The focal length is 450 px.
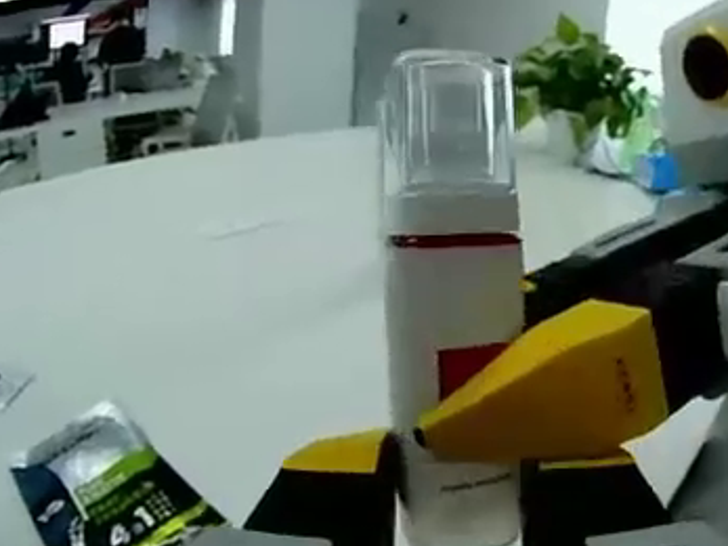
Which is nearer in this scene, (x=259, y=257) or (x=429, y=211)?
(x=429, y=211)

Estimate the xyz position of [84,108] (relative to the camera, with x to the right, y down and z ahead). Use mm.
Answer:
(-1813, -928, 2252)

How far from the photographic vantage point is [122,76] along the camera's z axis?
10.152ft

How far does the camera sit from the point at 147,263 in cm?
50.8

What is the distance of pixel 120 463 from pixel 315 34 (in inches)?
118.95

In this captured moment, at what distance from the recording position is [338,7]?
2.713 meters

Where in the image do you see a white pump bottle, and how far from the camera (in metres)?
(452,330), 0.086 metres

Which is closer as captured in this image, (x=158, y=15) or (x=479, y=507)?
(x=479, y=507)

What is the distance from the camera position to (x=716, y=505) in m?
0.191

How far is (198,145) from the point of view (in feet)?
6.525

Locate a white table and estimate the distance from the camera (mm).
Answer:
(158, 288), 459 mm

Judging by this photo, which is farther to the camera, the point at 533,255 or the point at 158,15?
the point at 158,15

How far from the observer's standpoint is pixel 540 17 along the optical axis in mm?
2254

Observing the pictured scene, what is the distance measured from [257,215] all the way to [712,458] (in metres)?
0.629

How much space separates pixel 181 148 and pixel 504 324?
2.476 m

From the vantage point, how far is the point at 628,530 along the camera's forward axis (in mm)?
58

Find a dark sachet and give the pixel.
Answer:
(112,502)

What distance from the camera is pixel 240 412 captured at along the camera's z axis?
1.008 ft

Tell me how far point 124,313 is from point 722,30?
49.7 cm

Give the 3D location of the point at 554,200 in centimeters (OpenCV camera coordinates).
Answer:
(33.4, -12.5, 72.3)
